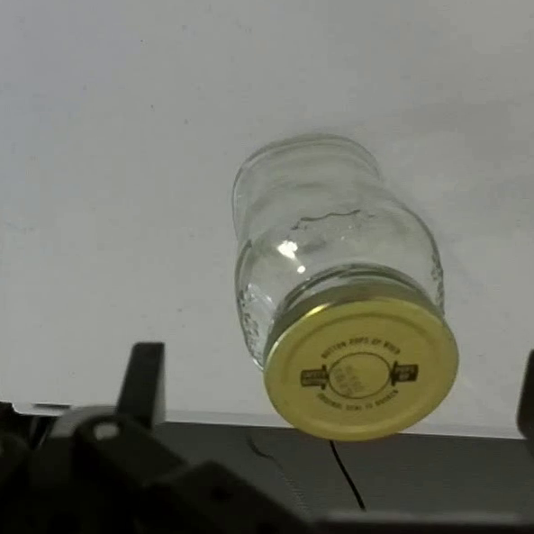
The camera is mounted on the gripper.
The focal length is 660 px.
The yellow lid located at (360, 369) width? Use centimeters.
About 6.5 cm.

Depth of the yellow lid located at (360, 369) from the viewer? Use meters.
Looks like 0.224 m.

